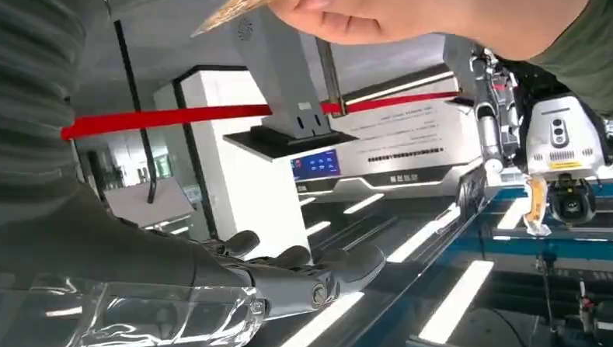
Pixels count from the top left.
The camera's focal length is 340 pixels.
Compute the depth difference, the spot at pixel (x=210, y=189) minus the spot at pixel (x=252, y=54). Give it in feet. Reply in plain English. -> Compared with the spot at pixel (x=252, y=54), the spot at pixel (x=210, y=189) is farther from the lens by 7.5 feet.
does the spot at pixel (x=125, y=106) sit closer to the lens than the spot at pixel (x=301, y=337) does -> No
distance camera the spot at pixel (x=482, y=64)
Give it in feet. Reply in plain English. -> The spot at pixel (x=482, y=64) appears at a camera distance of 5.7 feet.
